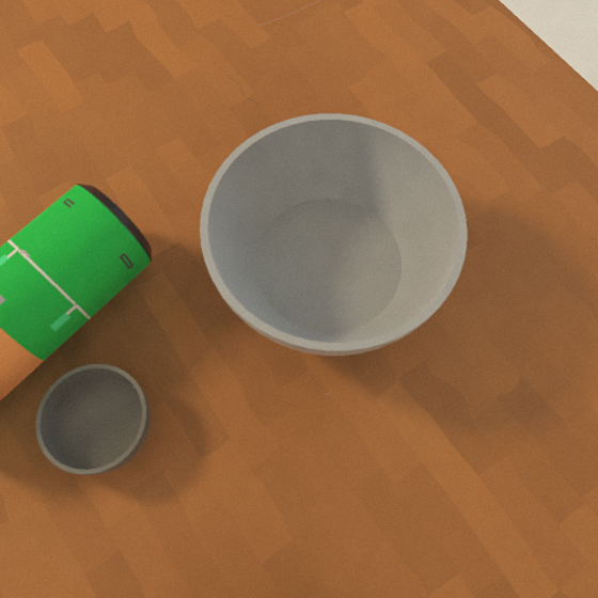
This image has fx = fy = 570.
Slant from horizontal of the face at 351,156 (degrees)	67
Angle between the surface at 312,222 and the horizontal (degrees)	0
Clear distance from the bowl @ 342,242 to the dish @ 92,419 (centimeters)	5.8
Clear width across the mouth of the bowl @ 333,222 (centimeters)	11.8
